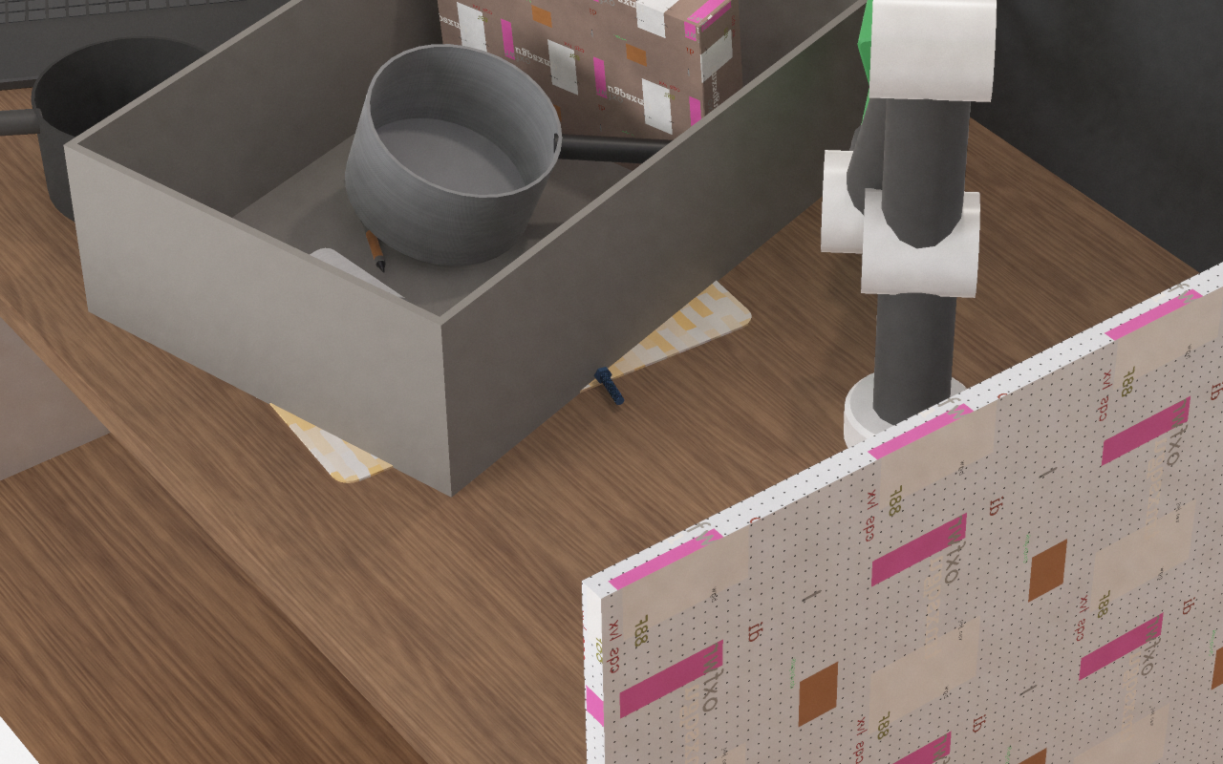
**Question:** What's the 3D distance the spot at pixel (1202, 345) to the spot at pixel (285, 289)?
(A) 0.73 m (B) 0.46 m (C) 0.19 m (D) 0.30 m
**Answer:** (A) 0.73 m

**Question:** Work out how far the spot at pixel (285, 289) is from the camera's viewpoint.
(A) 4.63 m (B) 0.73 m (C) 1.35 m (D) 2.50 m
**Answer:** (D) 2.50 m

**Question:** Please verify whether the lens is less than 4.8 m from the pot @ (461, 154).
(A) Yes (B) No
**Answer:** (A) Yes

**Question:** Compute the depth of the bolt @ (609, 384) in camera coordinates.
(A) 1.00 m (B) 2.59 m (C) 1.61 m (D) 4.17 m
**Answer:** (B) 2.59 m

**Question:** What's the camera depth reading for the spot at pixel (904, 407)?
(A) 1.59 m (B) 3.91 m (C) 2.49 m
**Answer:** (C) 2.49 m

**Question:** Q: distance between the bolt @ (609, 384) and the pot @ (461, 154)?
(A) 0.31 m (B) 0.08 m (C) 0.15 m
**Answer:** (A) 0.31 m

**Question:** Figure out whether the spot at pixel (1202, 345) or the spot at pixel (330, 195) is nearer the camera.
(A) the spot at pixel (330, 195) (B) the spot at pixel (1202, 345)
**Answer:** (B) the spot at pixel (1202, 345)

